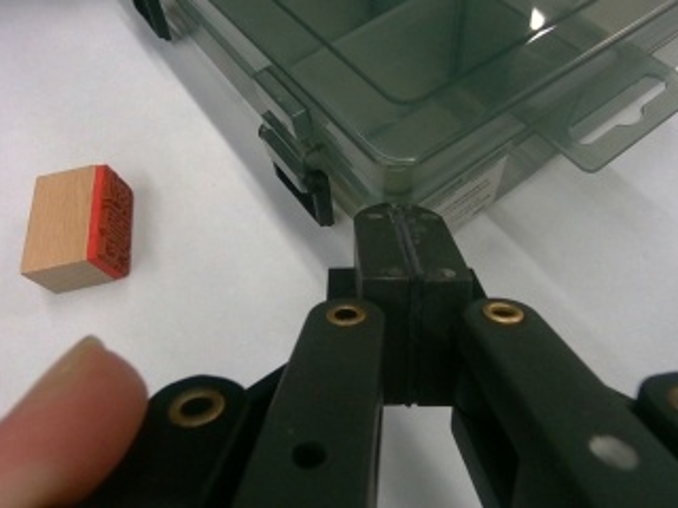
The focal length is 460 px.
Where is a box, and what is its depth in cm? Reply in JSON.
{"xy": [420, 98], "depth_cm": 10.8}
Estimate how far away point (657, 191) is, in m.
0.143
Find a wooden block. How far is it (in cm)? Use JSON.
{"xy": [77, 252], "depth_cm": 13.1}
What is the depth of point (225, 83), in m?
0.179
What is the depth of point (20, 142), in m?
0.174
